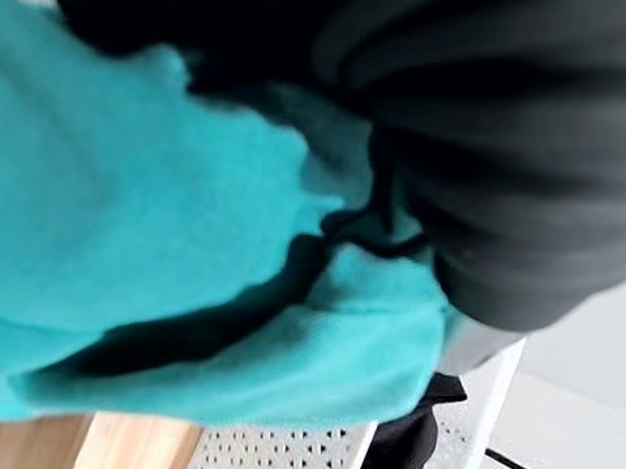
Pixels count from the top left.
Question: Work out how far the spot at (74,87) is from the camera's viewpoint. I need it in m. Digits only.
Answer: 0.067

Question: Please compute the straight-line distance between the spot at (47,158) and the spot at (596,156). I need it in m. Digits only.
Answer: 0.089

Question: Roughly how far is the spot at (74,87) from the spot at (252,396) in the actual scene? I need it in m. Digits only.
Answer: 0.067

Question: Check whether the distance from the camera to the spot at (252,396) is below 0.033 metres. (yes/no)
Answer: No.

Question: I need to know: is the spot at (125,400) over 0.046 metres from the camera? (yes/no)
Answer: Yes.

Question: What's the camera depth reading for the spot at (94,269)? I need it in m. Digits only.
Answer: 0.071

